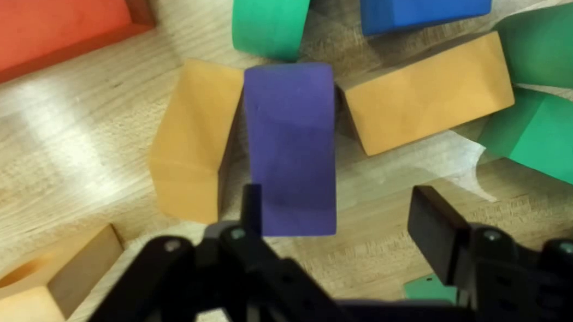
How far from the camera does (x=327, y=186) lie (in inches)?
7.36

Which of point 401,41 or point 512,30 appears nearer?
point 512,30

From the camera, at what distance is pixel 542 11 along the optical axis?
19.1cm

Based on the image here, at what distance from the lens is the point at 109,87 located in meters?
0.247

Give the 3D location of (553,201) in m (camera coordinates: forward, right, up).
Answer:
(0.257, 0.165, -0.025)

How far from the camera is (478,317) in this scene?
3.26 inches

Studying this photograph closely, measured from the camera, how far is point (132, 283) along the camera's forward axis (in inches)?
3.74

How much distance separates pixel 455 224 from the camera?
136mm

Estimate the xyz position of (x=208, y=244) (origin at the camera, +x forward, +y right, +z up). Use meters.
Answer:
(0.121, -0.024, -0.025)

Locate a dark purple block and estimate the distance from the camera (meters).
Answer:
(293, 153), 0.184 meters

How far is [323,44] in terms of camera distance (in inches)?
9.45

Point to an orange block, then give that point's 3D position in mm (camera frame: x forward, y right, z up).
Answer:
(430, 95), at (205, 72, 33)

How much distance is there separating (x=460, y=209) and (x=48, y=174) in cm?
27.0

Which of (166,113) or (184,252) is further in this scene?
(166,113)

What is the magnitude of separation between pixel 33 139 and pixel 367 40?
22.2 cm

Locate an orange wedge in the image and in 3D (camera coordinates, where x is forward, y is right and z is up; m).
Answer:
[195, 142], at (0.214, -0.049, 0.010)

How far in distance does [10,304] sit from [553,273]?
22.5 cm

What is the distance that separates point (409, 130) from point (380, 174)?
52 millimetres

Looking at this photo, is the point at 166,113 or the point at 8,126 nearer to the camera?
the point at 166,113

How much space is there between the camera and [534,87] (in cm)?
24.0
